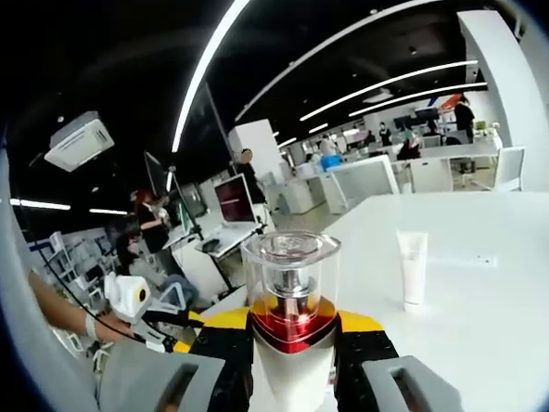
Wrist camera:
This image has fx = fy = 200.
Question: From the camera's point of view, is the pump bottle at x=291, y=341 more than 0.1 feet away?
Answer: yes

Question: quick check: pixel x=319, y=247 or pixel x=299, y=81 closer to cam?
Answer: pixel x=319, y=247

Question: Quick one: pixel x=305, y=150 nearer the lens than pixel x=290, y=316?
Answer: no

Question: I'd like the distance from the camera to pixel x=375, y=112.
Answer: around 14.7 feet

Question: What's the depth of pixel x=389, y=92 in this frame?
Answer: around 13.2 feet

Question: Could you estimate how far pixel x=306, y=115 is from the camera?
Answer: around 16.8 feet

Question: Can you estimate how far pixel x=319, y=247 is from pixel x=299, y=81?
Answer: around 13.7 feet

